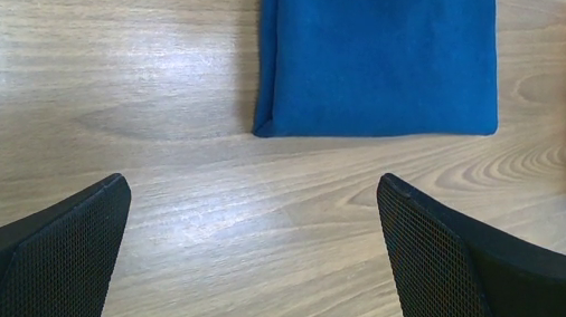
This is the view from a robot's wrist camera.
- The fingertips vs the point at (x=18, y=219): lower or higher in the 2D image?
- Higher
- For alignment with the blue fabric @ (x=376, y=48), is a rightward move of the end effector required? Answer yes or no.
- Yes
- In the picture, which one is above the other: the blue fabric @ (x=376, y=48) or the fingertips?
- The blue fabric @ (x=376, y=48)
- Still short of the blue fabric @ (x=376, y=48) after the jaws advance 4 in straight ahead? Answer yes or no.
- Yes
